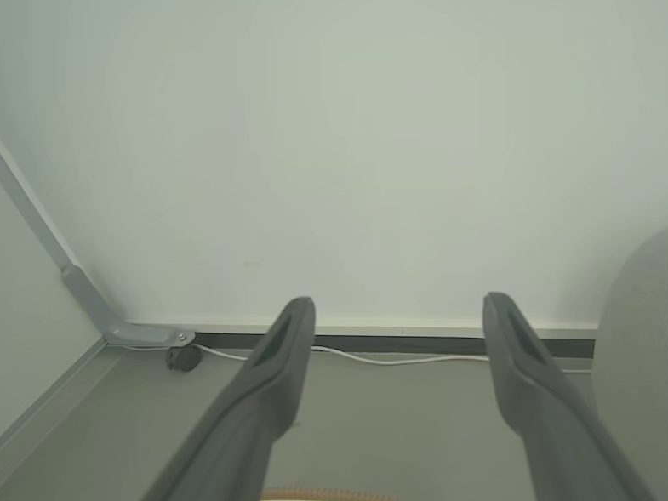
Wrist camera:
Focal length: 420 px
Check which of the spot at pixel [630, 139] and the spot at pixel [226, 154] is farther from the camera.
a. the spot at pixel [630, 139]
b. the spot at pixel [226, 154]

b

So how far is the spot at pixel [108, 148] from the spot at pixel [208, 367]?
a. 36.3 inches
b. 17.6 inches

b

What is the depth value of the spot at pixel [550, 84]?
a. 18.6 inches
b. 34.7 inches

a

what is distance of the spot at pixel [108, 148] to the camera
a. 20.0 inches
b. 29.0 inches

b

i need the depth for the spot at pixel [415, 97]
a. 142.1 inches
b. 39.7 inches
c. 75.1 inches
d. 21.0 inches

d

